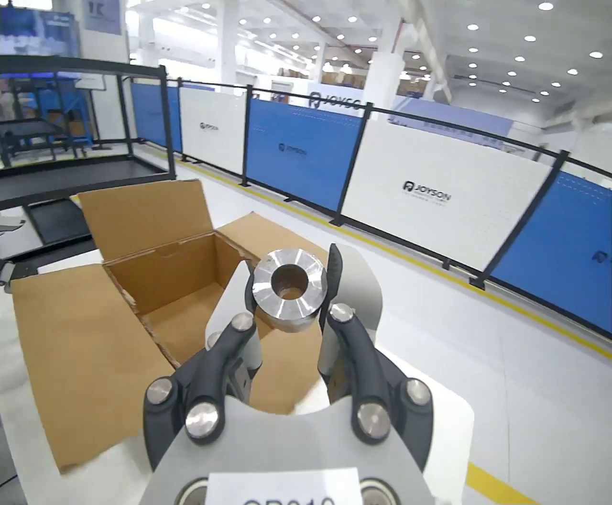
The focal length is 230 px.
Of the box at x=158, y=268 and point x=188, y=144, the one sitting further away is point x=188, y=144.
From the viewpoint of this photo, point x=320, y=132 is 2.32 meters away.
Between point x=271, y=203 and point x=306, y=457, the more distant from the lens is point x=271, y=203.
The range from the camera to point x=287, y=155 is 2.59 meters.
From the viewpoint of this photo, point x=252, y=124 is 2.64 meters away.
